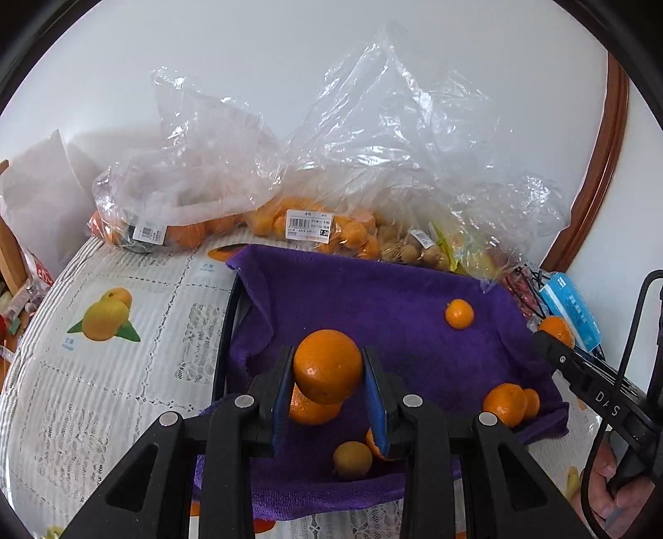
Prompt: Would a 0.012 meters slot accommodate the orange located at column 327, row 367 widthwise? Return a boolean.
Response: false

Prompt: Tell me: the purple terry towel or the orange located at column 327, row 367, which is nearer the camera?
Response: the orange

